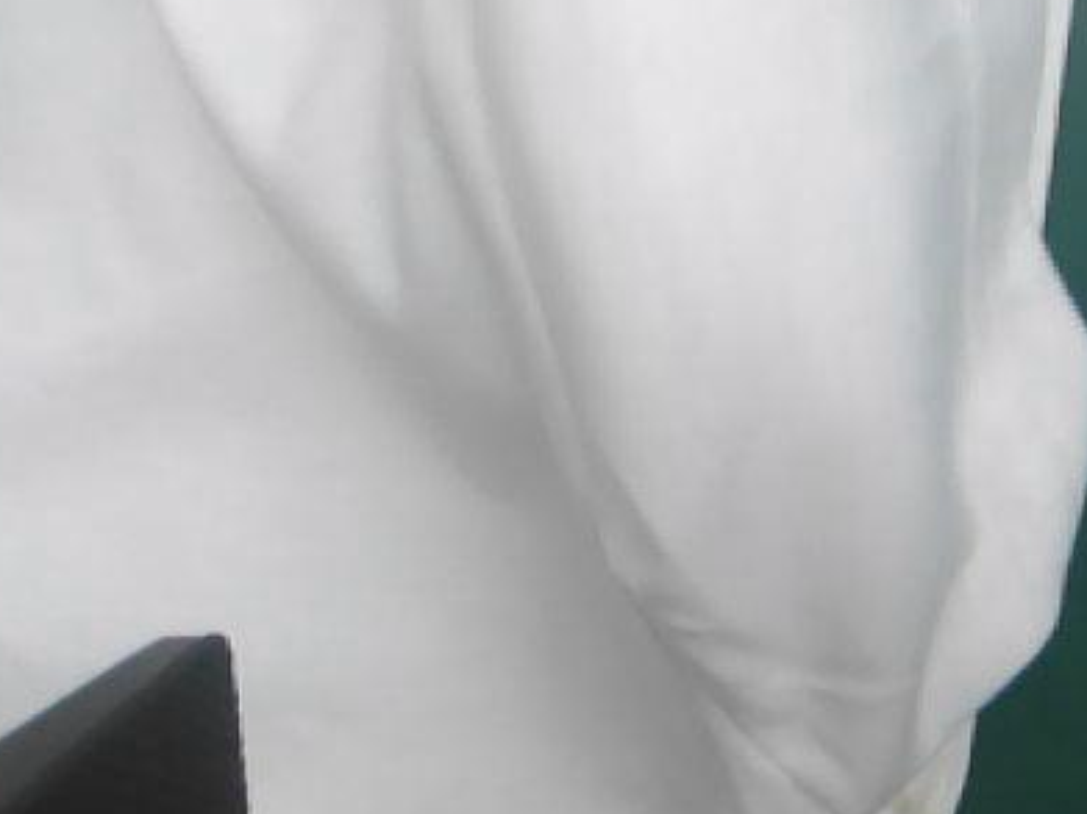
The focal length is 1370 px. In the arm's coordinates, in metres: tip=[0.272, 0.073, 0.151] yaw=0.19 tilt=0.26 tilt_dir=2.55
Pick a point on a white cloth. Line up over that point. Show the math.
White cloth: at (432, 234)
Going straight down, the gripper lands at: (773, 625)
Offset right in the picture ≈ -0.043 m
Offset up in the picture ≈ 0.041 m
Picture right, in the arm's axes = (cos(yaw), sin(yaw)) = (cos(0.19), sin(0.19)) = (0.982, 0.189)
Picture up, in the arm's axes = (-sin(yaw), cos(yaw)) = (-0.189, 0.982)
Move = offset right · picture right + offset up · picture up = -0.043 · (0.982, 0.189) + 0.041 · (-0.189, 0.982) = (-0.050, 0.032) m
Goal = tip + move = (0.272, 0.073) + (-0.050, 0.032) = (0.222, 0.105) m
Length of the move = √((-0.050)² + 0.032²) = 0.059 m
Lined up before moving (within 0.02 m)? 0.059 ≥ 0.02, so no
